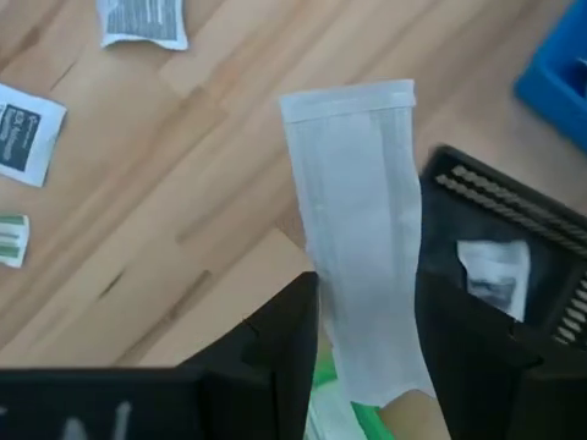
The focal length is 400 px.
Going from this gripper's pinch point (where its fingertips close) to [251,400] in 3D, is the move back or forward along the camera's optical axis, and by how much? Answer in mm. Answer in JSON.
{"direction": "back", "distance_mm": 60}

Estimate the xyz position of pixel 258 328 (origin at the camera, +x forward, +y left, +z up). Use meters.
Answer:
(0.073, 0.006, -0.020)

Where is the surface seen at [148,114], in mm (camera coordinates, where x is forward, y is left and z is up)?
(255, 89, 65)

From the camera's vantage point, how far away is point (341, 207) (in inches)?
3.94

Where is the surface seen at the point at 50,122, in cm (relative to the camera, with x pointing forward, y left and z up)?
(25.6, 14.7, 5.9)

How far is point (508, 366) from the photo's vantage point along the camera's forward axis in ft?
0.188

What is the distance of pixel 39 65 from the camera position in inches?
10.04

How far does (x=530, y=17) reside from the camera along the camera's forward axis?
0.240 m

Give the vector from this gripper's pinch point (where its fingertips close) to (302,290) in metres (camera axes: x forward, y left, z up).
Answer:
(-0.016, 0.019, 0.004)

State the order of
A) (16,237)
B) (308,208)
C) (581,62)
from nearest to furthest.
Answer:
(308,208), (581,62), (16,237)

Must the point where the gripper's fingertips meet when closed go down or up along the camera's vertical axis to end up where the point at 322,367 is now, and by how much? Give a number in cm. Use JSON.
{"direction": "down", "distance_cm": 7.4}

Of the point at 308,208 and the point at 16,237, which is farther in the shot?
the point at 16,237

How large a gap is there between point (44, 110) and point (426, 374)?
26.2 centimetres

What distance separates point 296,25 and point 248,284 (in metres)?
0.166

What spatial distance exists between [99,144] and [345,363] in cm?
21.5

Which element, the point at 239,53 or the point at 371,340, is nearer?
the point at 371,340

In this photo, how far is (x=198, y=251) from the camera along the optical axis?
10.27 inches

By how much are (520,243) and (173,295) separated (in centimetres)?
23.0

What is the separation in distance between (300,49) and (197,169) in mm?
99

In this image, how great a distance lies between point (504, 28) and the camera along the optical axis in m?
0.242

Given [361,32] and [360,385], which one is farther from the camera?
[361,32]

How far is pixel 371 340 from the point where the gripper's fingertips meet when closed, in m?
0.015

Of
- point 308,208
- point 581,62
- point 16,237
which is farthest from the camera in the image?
point 16,237

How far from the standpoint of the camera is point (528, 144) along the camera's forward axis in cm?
24.7

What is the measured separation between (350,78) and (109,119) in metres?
0.152

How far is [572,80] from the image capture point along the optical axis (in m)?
0.238

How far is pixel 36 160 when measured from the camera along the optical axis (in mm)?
259
